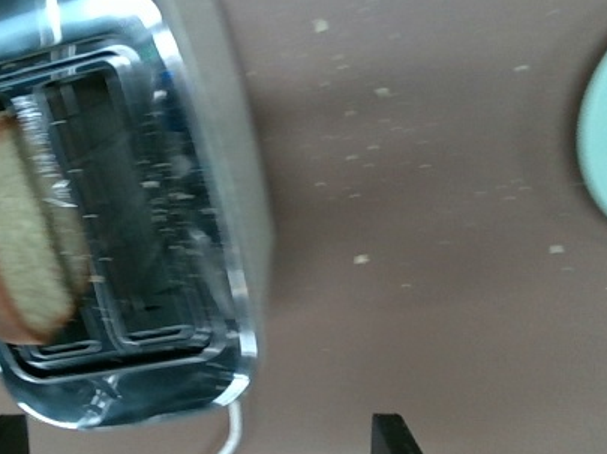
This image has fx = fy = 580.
Input: Should the gripper move right or left so that it ends up closer to the bread?
Output: Left
Input: Is 0.044 metres forward too short, in the sense that the gripper's fingertips would stop short of the bread?
Output: Yep
